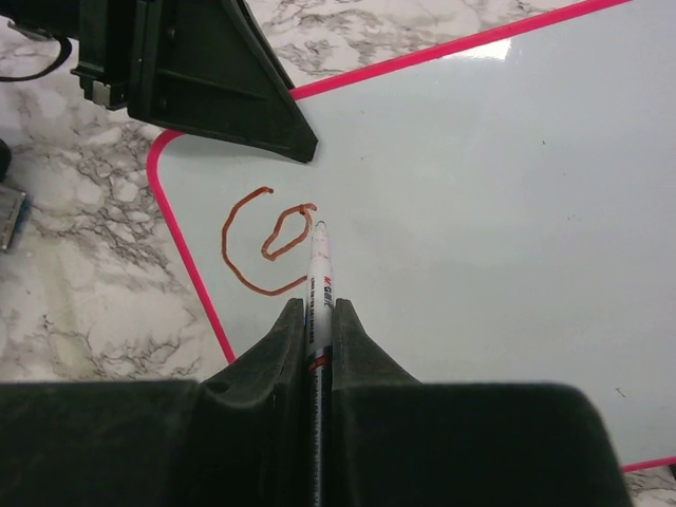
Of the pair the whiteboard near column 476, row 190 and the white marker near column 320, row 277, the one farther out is the whiteboard.
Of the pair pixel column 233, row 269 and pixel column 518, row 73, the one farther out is pixel column 233, row 269.
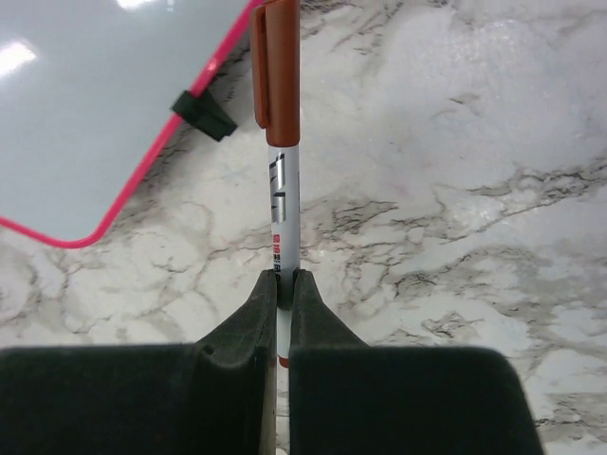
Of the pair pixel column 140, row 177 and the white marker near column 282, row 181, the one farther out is pixel column 140, row 177.
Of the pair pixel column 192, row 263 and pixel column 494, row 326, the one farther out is pixel column 192, row 263.
